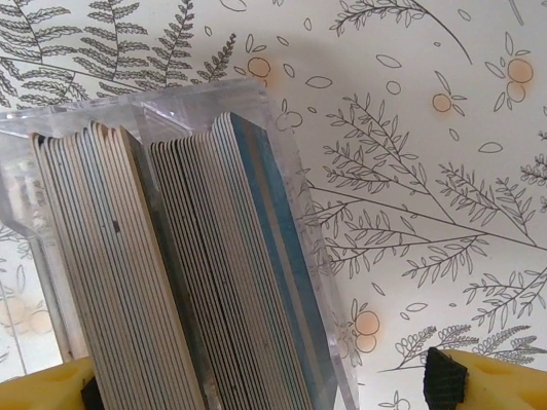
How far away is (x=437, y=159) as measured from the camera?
6.67 inches

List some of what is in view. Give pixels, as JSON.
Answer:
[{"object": "clear slotted stand", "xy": [196, 101]}]

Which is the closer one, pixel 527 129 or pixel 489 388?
pixel 489 388

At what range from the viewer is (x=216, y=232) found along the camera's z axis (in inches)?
3.53

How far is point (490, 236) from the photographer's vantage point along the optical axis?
171 millimetres

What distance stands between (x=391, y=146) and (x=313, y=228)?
1.88 inches

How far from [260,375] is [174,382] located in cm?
2.0

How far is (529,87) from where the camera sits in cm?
18.1

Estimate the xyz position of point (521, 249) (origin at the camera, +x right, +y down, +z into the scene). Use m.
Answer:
(0.108, 0.019, 0.173)

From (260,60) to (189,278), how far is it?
0.104 m

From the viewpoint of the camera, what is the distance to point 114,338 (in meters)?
0.076

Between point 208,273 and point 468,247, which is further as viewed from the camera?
point 468,247

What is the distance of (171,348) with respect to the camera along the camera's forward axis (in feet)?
0.257

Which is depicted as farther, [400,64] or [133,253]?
[400,64]

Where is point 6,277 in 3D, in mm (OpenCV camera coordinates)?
(-92, 25, 135)

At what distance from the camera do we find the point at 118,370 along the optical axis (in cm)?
7.6

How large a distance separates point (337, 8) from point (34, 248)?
0.148m

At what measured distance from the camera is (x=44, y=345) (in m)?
0.136
